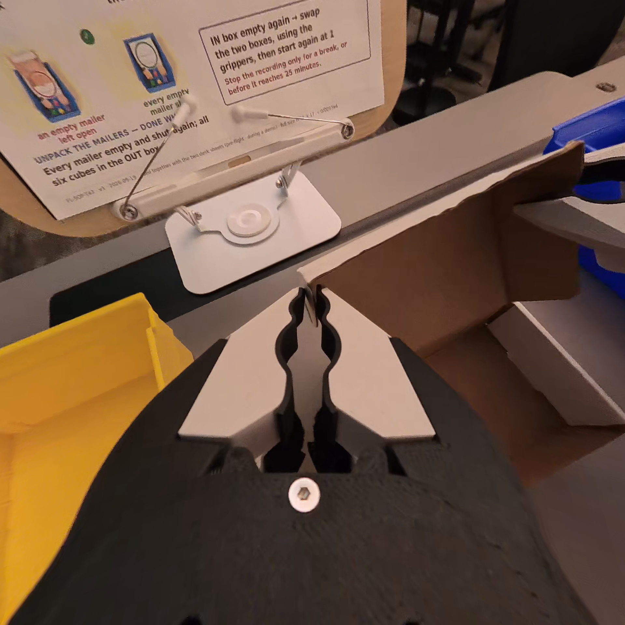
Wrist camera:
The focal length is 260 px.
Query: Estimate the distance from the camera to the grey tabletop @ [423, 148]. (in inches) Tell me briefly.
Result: Roughly 17.0 inches from the viewpoint.
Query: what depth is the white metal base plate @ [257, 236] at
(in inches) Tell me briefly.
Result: Roughly 14.1 inches.
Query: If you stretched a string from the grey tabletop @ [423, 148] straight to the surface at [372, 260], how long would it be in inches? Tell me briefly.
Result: About 15.0 inches, straight-line.
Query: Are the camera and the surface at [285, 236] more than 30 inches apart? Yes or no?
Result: no
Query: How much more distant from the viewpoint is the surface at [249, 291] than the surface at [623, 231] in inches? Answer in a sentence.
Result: The gap is 8.0 inches.
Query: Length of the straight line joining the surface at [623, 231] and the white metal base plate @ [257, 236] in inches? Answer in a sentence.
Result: It comes to 12.9 inches.
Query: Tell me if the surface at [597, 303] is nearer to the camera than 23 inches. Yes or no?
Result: yes
